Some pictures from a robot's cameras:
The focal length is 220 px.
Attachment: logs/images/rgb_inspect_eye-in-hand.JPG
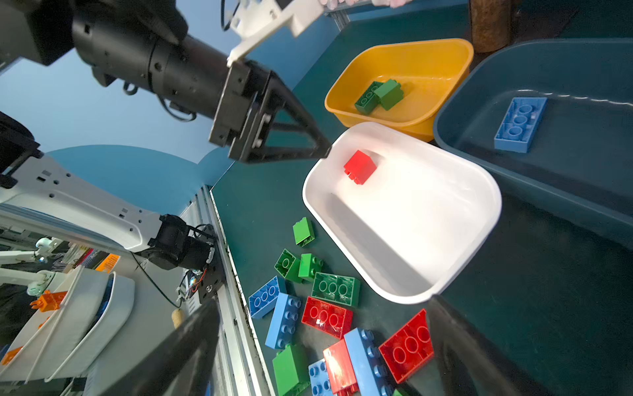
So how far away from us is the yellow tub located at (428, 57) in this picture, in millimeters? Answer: 387 millimetres
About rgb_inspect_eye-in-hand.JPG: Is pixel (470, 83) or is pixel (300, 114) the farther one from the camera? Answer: Pixel (470, 83)
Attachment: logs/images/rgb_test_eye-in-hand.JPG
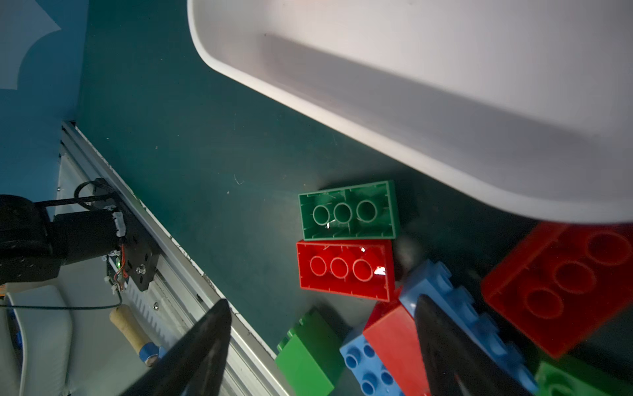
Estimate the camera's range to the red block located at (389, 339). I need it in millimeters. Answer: 124 millimetres
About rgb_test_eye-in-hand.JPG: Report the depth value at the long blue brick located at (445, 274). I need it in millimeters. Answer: 124 millimetres
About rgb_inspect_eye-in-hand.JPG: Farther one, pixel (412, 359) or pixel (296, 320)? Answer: Pixel (296, 320)
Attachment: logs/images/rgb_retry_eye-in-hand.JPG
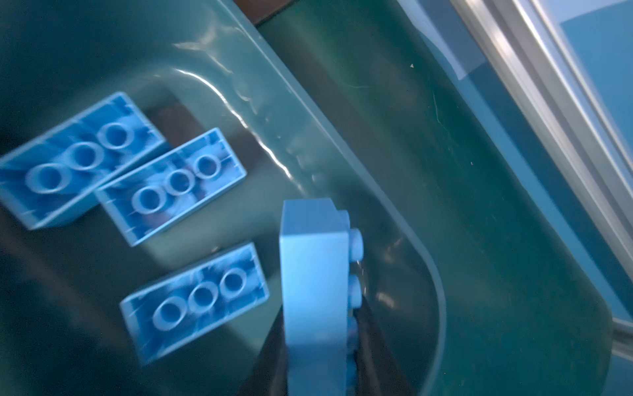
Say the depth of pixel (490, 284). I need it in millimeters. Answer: 227 millimetres
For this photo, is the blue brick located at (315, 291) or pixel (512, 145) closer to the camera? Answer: The blue brick located at (315, 291)
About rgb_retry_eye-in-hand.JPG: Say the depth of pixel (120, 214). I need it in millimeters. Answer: 113 millimetres
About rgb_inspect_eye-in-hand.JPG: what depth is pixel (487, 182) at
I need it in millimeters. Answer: 217 millimetres
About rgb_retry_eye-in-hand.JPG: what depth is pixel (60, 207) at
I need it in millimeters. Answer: 108 millimetres
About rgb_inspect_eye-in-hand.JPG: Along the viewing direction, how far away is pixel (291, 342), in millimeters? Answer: 315 millimetres
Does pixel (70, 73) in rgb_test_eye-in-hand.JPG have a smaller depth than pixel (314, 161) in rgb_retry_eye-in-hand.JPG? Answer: No
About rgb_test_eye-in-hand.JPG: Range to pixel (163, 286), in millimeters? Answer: 297 millimetres
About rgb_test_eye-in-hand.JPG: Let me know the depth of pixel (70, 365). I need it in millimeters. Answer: 475 millimetres
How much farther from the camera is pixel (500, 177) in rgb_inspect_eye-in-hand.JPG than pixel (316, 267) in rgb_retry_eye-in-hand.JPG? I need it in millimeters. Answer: 161 millimetres
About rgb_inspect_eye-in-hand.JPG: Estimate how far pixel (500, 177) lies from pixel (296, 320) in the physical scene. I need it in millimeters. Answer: 310 millimetres
